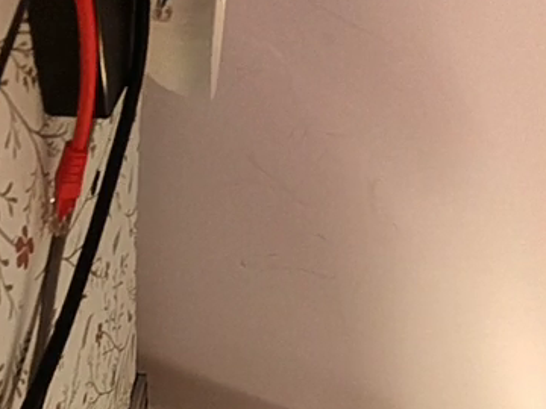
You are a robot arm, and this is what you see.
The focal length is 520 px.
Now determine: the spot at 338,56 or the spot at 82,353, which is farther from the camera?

spot at 338,56

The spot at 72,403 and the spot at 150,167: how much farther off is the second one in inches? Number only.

9.6

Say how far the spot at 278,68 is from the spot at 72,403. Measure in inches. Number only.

14.2

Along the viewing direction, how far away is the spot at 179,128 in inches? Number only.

19.9

